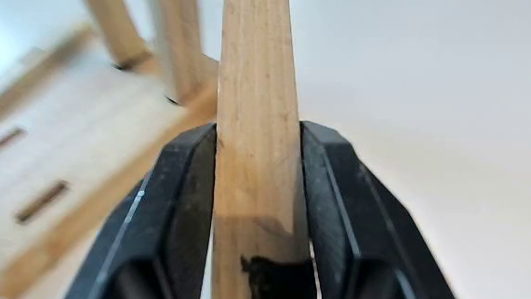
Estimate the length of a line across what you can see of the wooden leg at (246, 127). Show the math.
True size ≈ 2.8 cm
Edges: (218, 127), (298, 128)
Apparent size = √((298 - 218)² + (128 - 127)²) = 80 px
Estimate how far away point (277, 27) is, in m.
0.120
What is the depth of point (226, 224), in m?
0.083
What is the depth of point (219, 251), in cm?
8.1
